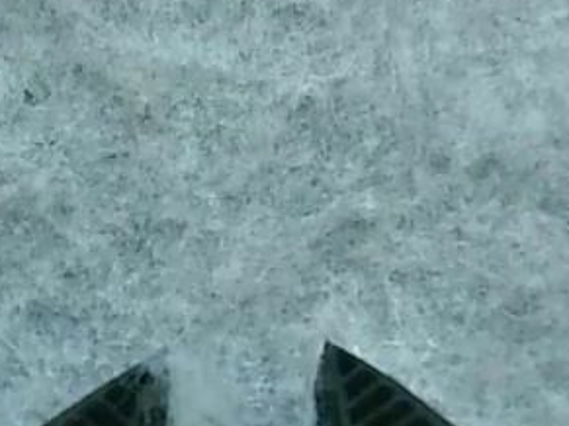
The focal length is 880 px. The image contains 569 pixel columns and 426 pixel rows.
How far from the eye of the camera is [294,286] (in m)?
0.130

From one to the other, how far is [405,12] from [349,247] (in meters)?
0.036

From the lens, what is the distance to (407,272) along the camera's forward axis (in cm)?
13.0

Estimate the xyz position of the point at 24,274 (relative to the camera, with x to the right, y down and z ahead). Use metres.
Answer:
(-0.039, 0.009, 0.129)

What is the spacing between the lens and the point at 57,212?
131mm

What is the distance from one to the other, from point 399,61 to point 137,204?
4.5 cm

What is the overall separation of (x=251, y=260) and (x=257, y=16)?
0.122ft

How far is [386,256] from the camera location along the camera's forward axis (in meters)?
0.130

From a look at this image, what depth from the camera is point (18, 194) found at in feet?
0.430

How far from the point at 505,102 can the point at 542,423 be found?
0.153 ft

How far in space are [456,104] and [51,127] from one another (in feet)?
0.199

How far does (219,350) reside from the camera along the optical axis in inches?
5.05

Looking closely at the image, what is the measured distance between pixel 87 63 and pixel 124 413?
54mm

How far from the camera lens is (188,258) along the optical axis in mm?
130

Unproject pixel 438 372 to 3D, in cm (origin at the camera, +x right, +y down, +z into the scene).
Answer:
(2.2, 2.3, 12.8)

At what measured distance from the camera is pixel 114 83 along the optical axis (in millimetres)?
134

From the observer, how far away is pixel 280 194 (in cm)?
13.2

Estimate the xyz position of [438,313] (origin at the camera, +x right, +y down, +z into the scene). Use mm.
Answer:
(22, 15, 129)
